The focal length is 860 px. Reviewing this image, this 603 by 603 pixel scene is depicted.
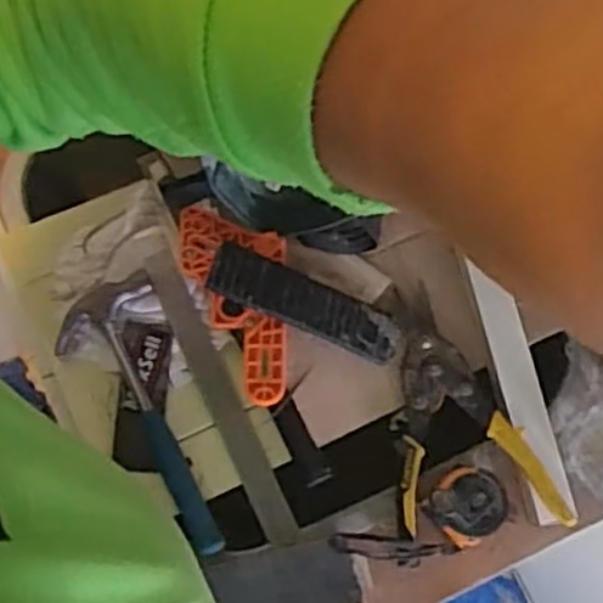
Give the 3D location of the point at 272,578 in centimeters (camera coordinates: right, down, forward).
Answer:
(-2.3, 22.4, 69.4)

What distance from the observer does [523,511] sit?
0.738m

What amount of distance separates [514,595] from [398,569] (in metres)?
0.951

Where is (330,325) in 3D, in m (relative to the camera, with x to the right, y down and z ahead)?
(0.024, 0.020, 0.740)

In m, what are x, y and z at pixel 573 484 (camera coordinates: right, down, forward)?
(0.233, 0.157, 0.748)

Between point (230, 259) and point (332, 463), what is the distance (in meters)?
0.196

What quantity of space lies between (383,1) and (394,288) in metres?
0.598

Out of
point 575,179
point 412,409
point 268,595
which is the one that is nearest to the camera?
point 575,179

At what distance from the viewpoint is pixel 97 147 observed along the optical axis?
2.685 ft

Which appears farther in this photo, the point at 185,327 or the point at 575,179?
the point at 185,327

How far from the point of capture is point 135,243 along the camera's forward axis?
778 millimetres

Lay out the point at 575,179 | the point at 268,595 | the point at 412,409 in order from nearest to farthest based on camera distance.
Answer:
the point at 575,179, the point at 268,595, the point at 412,409

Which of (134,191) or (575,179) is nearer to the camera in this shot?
(575,179)

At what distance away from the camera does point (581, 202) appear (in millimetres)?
133

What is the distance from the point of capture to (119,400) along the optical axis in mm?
739

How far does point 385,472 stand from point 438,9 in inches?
23.87

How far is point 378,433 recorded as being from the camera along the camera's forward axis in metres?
0.753

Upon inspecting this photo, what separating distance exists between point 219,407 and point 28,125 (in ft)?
1.502

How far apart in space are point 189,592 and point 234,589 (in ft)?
1.015

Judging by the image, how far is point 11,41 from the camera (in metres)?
0.284

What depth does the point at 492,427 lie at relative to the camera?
2.401 feet

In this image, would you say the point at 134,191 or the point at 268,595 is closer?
the point at 268,595

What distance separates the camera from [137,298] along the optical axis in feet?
2.495
